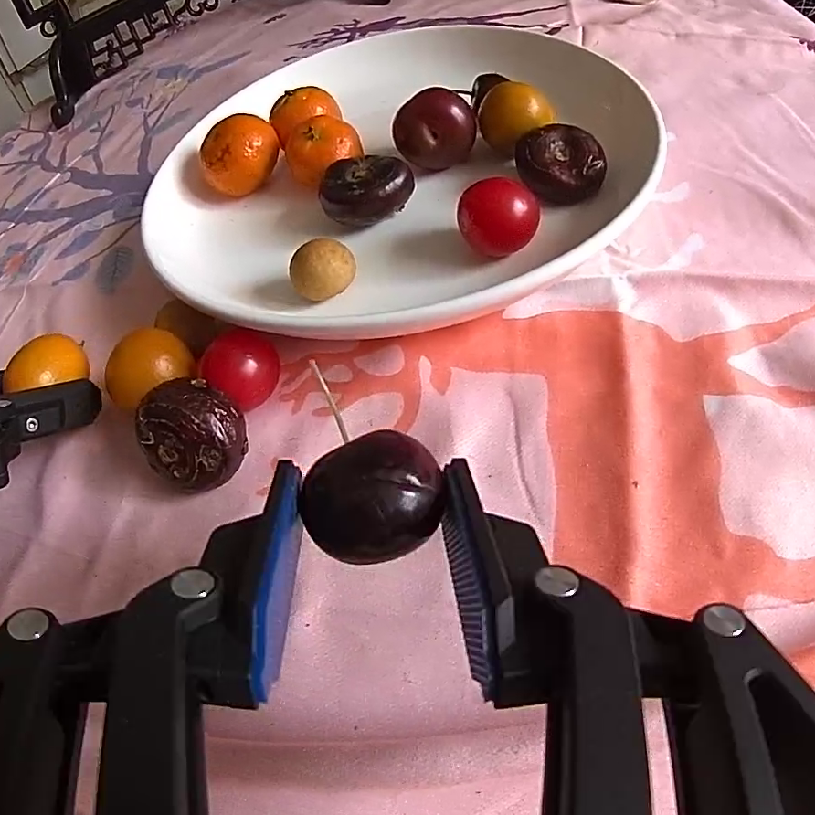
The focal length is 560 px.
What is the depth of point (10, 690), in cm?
5.0
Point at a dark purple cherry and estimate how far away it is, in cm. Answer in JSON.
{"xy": [373, 498], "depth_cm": 10.7}
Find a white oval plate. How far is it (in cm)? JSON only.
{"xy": [622, 105], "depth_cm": 23.8}
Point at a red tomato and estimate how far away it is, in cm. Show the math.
Location: (499, 216)
Edge pixels: (462, 234), (536, 196)
Apparent span = √((536 - 462)² + (234 - 196)²) = 83 px
Physical span ≈ 3.2 cm
Distance from the camera = focal length · physical span / apparent span = 560 · 3.2 / 83 = 21.6 cm
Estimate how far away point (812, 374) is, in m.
0.153
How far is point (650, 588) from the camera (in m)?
0.131
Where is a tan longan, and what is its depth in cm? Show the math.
Location: (322, 269)
Edge pixels: (297, 293), (345, 246)
Apparent span = √((345 - 297)² + (293 - 246)²) = 67 px
Physical span ≈ 2.6 cm
Distance from the camera = focal length · physical span / apparent span = 560 · 2.6 / 67 = 21.7 cm
